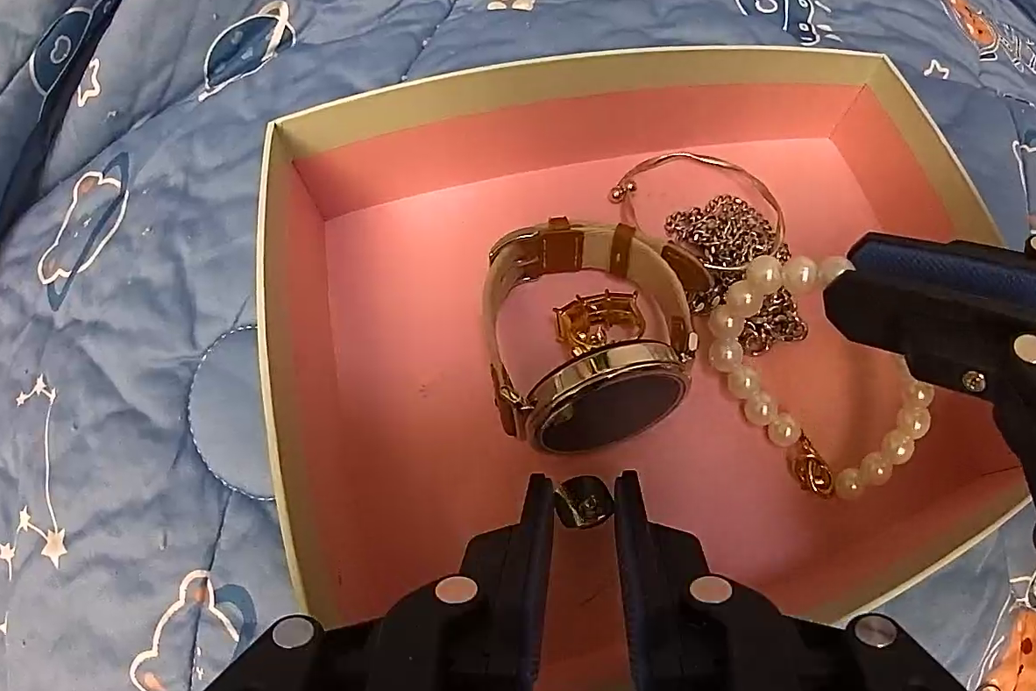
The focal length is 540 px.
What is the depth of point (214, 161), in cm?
15.9
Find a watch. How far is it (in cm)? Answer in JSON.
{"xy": [610, 389], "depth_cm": 11.5}
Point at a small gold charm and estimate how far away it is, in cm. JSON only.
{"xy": [809, 469], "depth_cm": 14.7}
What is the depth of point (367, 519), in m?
0.130
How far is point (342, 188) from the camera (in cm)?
14.7
